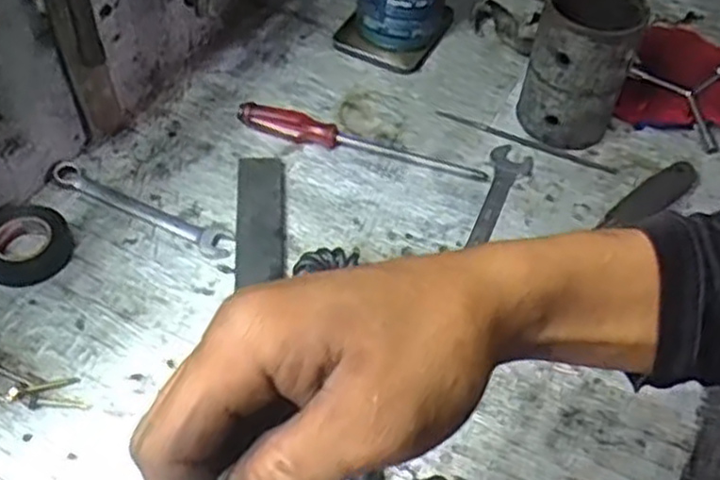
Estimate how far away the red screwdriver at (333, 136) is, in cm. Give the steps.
Edges: (241, 103), (479, 181)
Real span across the line of sight ≈ 23.1 cm
Apparent span = √((479 − 241)² + (181 − 103)²) = 250 px
Focal length ≈ 750 px
Depth = focal length × real span / apparent span = 750 × 23.1 / 250 = 69.3 cm
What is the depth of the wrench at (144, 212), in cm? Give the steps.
Edges: (51, 169), (232, 251)
Real span across the line of sight ≈ 16.7 cm
Apparent span = √((232 − 51)² + (251 − 169)²) = 199 px
Depth = focal length × real span / apparent span = 750 × 16.7 / 199 = 62.9 cm
